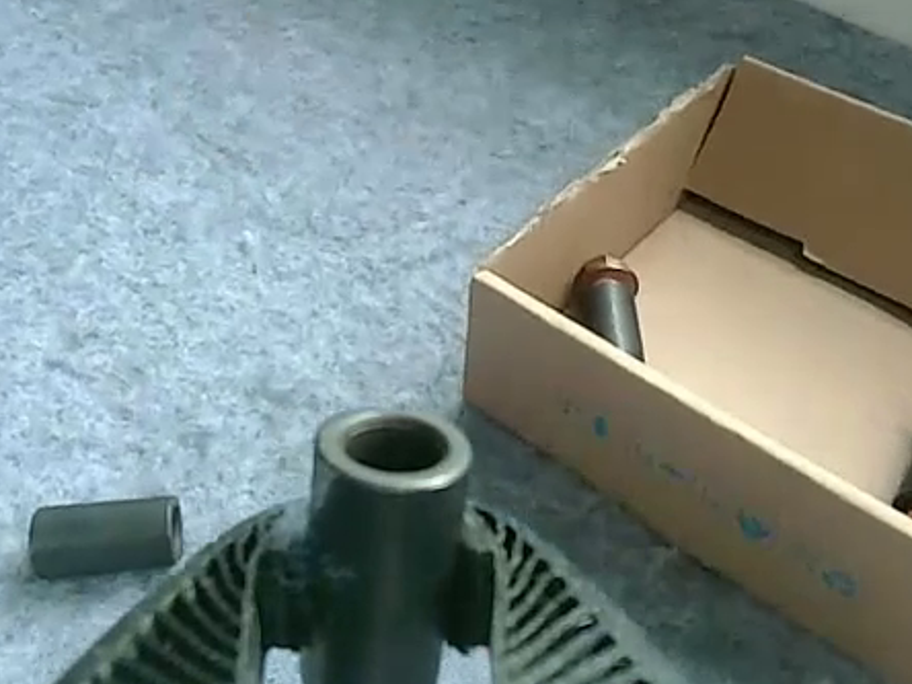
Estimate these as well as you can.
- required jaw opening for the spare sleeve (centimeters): 1.8
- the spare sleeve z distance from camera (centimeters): 22.9
